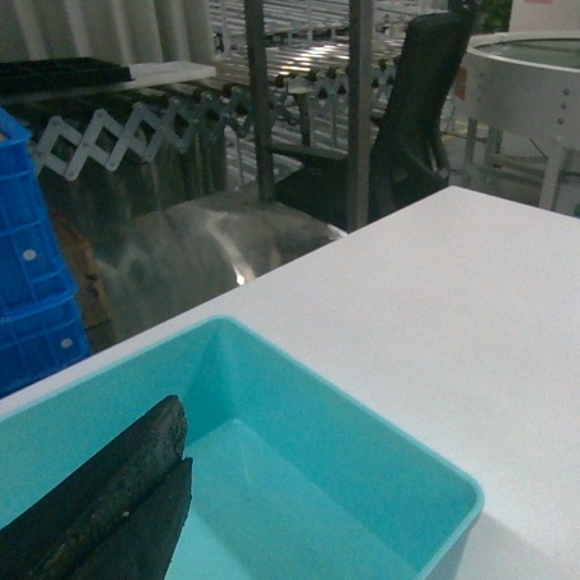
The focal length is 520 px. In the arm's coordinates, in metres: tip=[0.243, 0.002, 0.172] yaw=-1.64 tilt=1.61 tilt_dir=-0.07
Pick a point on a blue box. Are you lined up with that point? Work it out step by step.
Blue box: pixel (319, 470)
Going straight down, the gripper lands: below the picture
Offset right in the picture ≈ -0.033 m
Offset up in the picture ≈ 0.186 m
Picture right, in the arm's axes = (cos(yaw), sin(yaw)) = (cos(-1.64), sin(-1.64)) = (-0.069, -0.998)
Picture up, in the arm's axes = (-sin(yaw), cos(yaw)) = (0.998, -0.069)
Move = offset right × picture right + offset up × picture up = -0.033 × (-0.069, -0.998) + 0.186 × (0.998, -0.069) = (0.188, 0.020) m
Goal = tip + move = (0.243, 0.002) + (0.188, 0.020) = (0.431, 0.022) m
Distance to move = √(0.188² + 0.020²) = 0.189 m
Lined up (within 0.02 m)? 0.189 ≥ 0.02, so no
